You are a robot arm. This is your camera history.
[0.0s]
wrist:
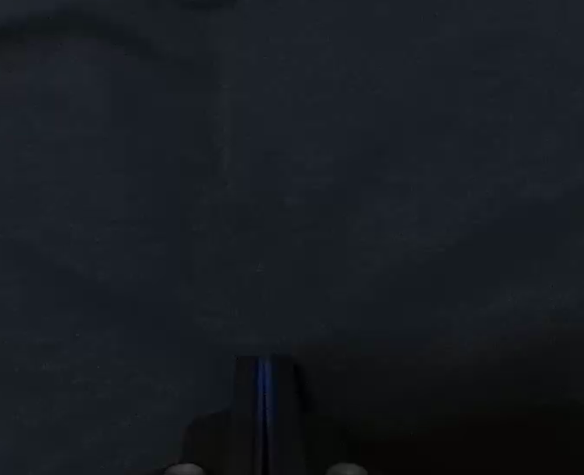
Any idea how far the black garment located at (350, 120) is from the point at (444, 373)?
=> about 0.068 m
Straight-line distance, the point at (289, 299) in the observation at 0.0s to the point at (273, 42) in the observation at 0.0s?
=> about 0.075 m
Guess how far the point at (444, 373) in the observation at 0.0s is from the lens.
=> about 0.118 m
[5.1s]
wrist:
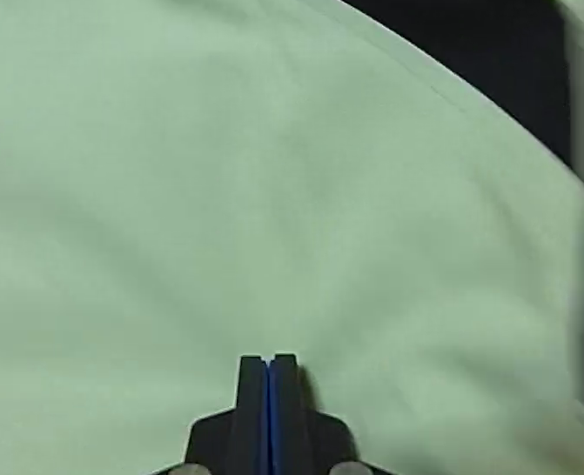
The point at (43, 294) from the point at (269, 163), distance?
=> about 0.080 m
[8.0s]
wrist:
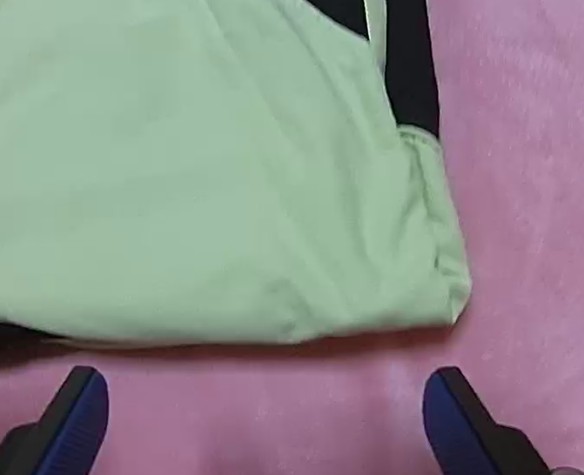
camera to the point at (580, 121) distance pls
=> about 0.212 m
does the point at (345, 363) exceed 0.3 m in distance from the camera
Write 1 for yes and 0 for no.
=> 0
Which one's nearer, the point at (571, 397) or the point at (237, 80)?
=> the point at (571, 397)
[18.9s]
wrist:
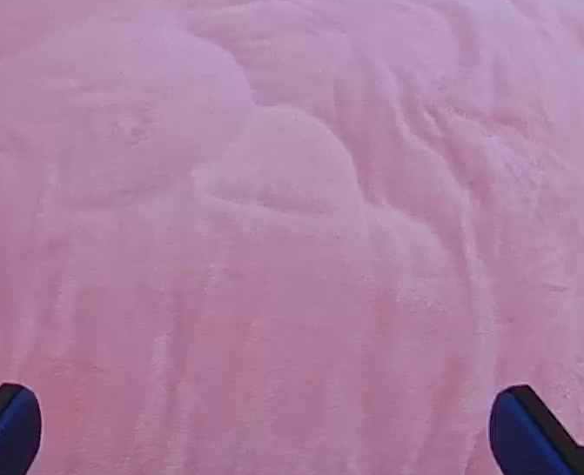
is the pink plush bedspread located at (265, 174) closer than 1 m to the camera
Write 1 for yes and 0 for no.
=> 1
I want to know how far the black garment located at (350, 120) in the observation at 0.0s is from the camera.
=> about 0.137 m
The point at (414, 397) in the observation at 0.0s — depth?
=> about 0.119 m
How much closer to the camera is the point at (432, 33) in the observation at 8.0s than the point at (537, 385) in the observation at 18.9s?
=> 0.148 m
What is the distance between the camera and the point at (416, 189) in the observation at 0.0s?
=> about 0.130 m
